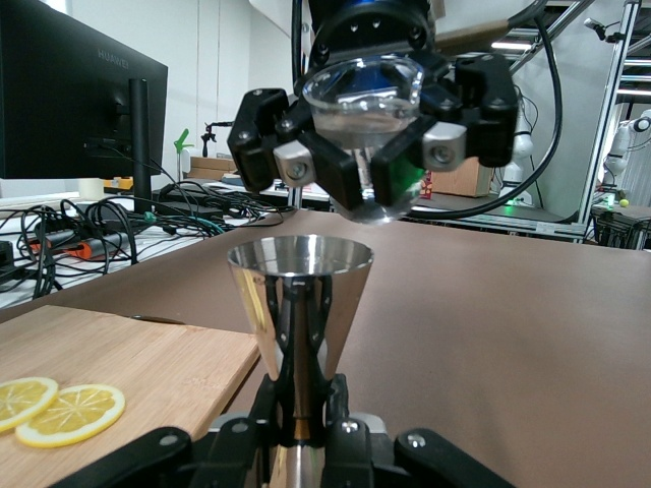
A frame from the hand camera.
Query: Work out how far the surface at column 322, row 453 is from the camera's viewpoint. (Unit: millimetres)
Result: Approximately 125 millimetres.
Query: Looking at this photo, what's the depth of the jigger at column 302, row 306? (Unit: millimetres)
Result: About 103 millimetres.
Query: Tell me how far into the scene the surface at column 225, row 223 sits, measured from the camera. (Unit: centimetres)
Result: About 102.0 centimetres.
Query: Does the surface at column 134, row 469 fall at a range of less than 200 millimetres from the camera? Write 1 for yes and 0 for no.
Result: 1
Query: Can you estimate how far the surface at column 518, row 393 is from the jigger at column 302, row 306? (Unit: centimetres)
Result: Around 33.4 centimetres.
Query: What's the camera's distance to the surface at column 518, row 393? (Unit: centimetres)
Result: It's 35.8 centimetres away.
